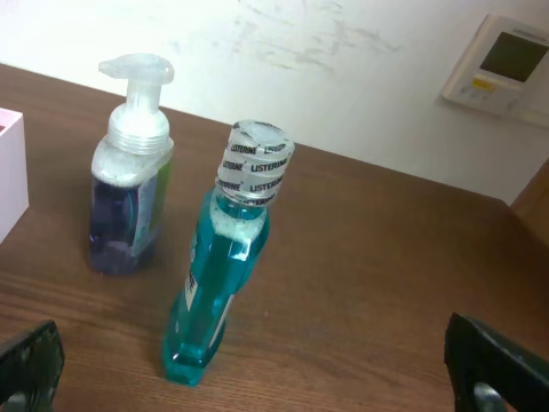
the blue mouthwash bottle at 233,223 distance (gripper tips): 9.4 cm
